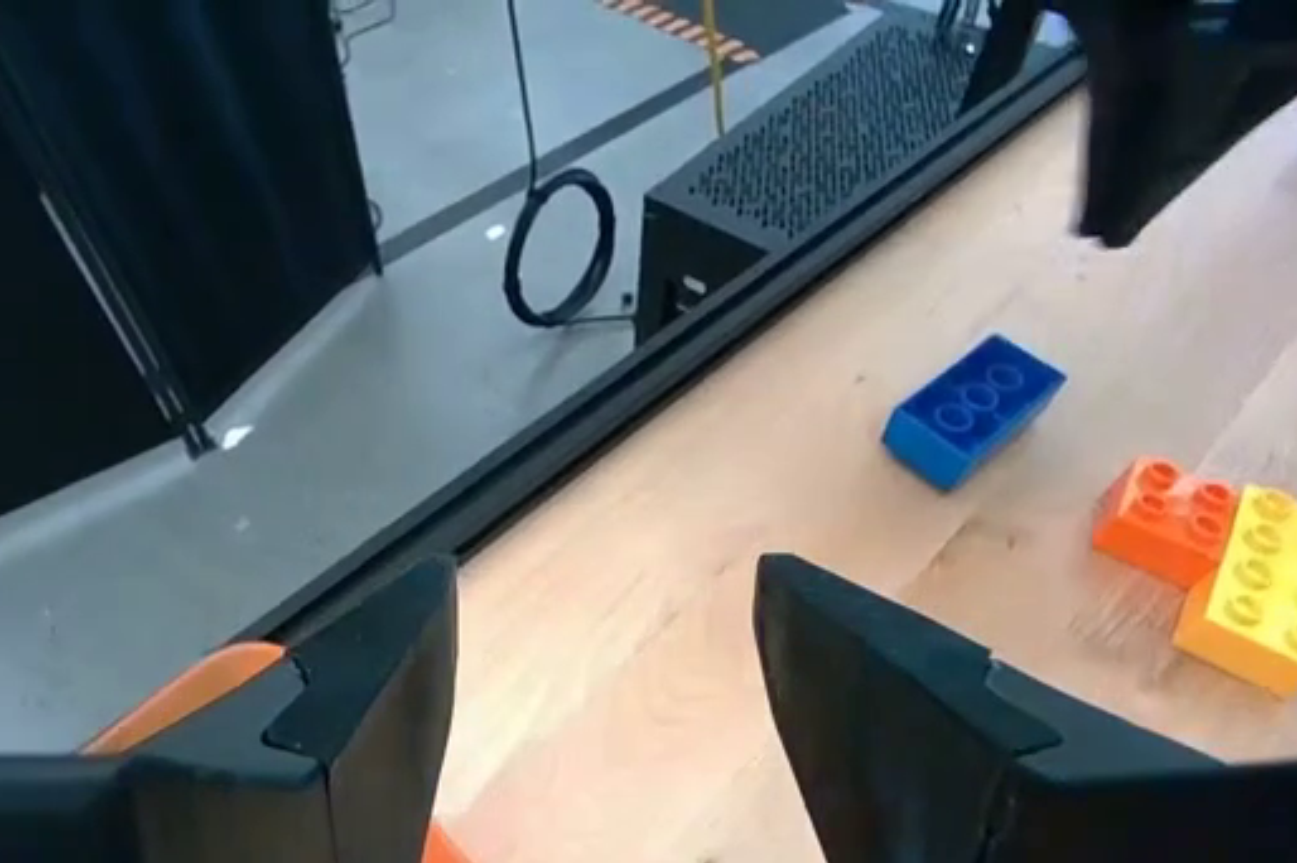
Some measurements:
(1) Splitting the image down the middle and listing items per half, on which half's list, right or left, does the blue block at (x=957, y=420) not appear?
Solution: left
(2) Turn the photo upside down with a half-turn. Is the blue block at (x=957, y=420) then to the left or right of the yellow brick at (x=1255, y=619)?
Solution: right
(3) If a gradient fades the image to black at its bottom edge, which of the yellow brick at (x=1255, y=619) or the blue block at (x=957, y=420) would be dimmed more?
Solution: the yellow brick
